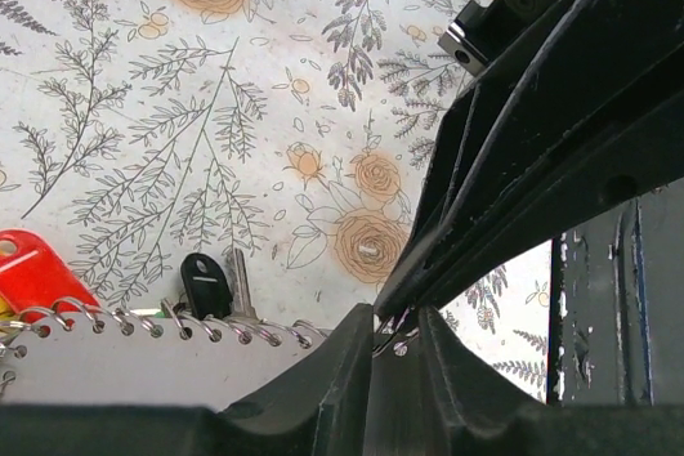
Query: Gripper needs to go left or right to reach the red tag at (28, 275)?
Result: My answer: left.
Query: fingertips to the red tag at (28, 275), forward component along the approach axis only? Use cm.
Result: 2.3 cm in the pointing direction.
